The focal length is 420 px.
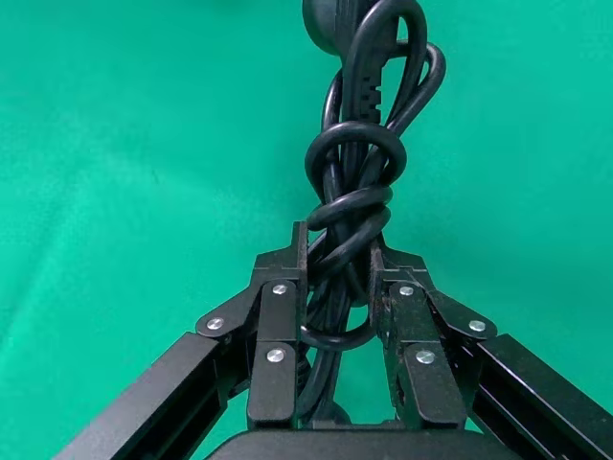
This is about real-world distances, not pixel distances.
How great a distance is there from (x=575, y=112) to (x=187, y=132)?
240 mm

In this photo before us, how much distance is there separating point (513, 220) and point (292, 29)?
183 millimetres

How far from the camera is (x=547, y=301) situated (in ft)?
0.772

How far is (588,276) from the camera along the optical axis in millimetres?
237

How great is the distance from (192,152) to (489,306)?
0.657 ft

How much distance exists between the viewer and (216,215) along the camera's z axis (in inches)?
10.01

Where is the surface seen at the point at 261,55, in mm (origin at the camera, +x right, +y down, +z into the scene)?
(-29, -112, 269)

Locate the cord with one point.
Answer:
(357, 192)

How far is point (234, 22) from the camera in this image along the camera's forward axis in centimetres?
27.3

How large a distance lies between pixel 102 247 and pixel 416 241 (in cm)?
18.9

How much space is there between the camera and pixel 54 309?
0.824 feet

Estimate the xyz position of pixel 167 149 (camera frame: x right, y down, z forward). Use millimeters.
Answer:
(-87, -51, 263)

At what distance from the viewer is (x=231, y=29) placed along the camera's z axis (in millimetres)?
273

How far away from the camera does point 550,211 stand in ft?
0.798

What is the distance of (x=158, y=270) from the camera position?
0.822 feet
